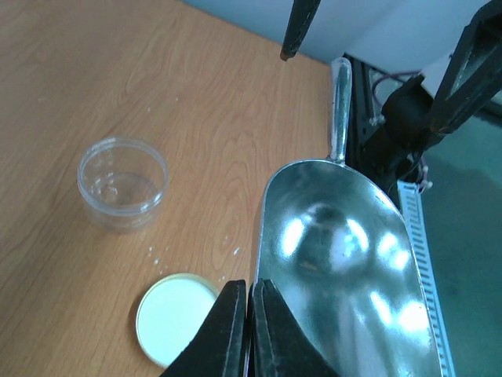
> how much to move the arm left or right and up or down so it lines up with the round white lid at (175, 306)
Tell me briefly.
About 7.3cm to the left and 15.7cm down.
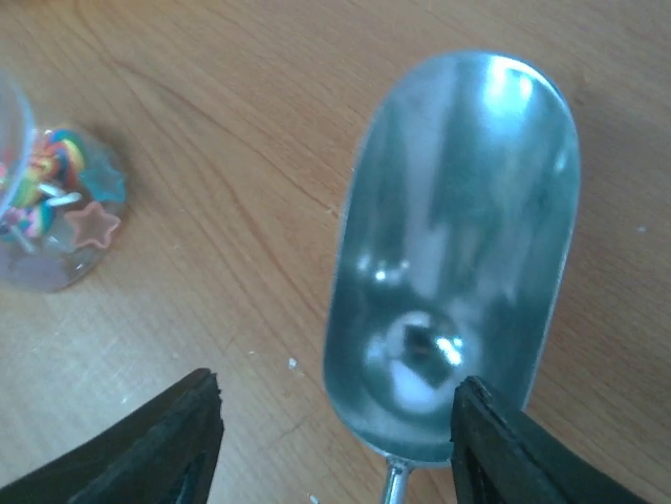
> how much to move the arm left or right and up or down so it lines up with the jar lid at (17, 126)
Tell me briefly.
About 11.5cm to the left and 4.9cm up.
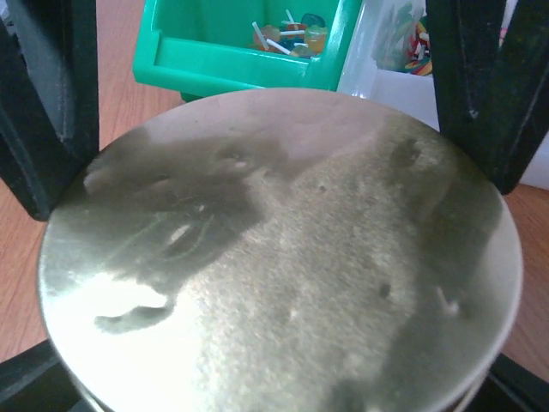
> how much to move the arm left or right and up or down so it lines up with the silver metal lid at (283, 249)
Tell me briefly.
About 0.1cm to the right and 4.0cm up.
